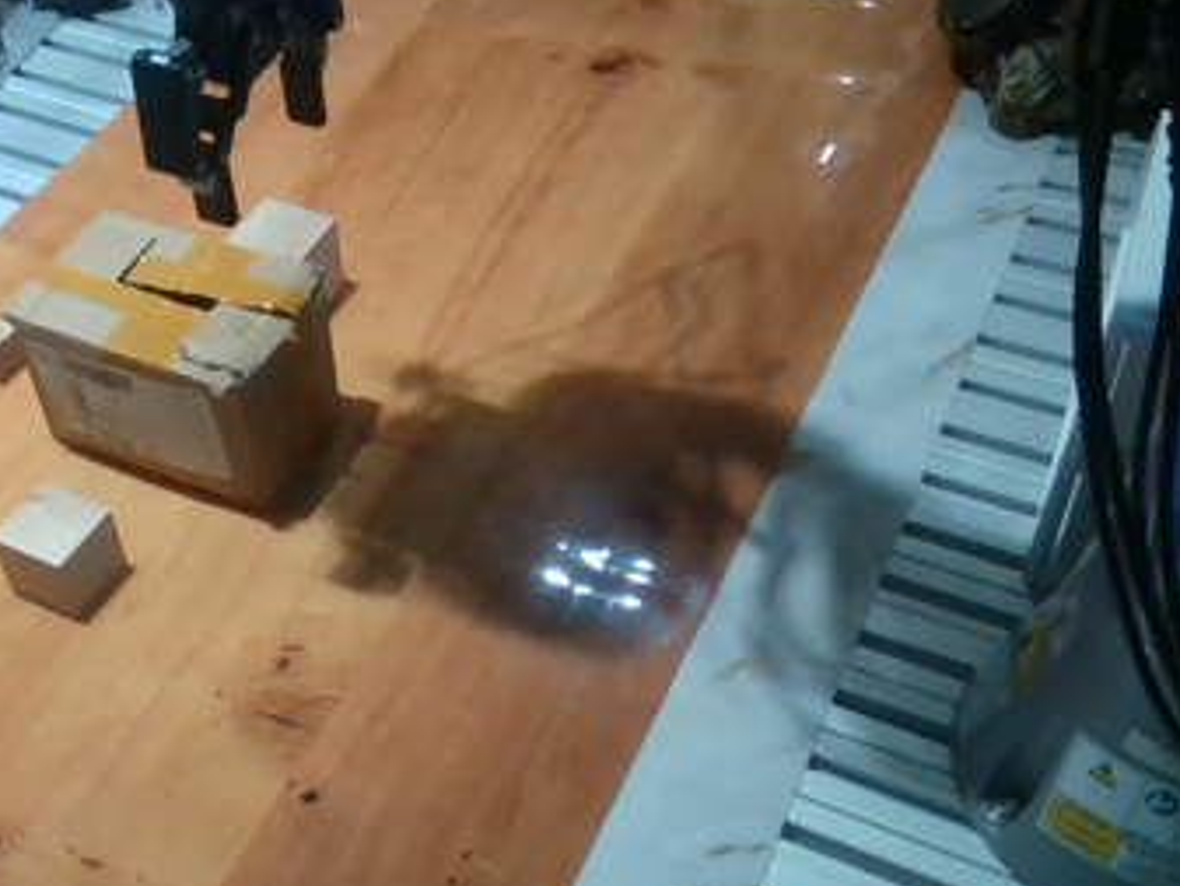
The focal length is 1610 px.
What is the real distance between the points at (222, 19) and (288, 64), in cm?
10.1
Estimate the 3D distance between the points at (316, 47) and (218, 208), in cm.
10.2
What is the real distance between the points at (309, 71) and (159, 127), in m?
0.121
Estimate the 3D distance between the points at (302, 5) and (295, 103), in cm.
5.0
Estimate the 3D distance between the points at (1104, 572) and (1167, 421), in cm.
7.0
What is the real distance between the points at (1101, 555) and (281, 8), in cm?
45.3
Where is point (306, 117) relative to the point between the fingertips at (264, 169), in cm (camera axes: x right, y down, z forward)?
2.0, -3.3, 2.2
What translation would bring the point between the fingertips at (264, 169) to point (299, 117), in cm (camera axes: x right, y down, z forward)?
1.6, -3.3, 2.5
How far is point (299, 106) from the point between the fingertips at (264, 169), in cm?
4.5
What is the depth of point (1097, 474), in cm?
72.8
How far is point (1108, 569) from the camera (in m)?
0.698
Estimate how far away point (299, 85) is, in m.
0.846
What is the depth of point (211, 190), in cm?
78.5
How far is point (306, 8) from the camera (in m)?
0.837
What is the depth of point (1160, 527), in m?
0.682
